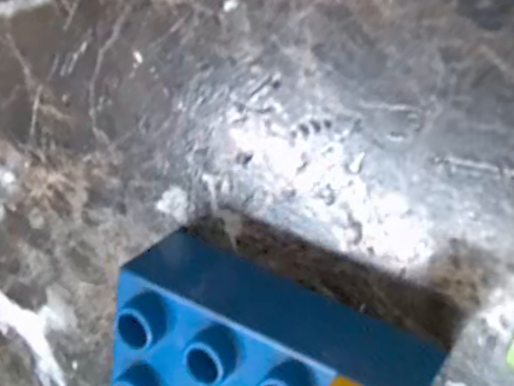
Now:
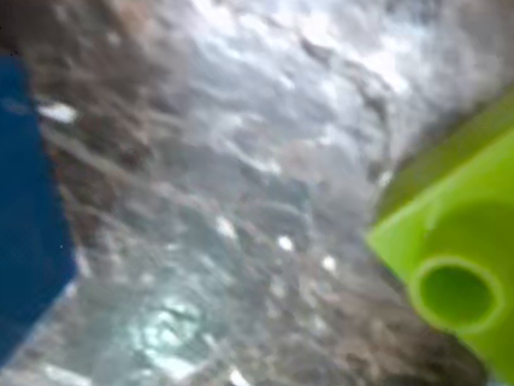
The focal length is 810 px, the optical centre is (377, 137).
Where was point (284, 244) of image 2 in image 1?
out of view
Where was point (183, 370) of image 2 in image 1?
out of view
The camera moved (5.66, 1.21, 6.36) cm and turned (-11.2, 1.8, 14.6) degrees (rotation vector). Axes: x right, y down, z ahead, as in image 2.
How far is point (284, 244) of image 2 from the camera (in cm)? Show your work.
In image 1: out of view, so can't triangulate
Estimated depth ≈ 9.9 cm
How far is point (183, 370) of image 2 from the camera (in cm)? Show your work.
In image 1: out of view, so can't triangulate
Estimated depth ≈ 11.8 cm
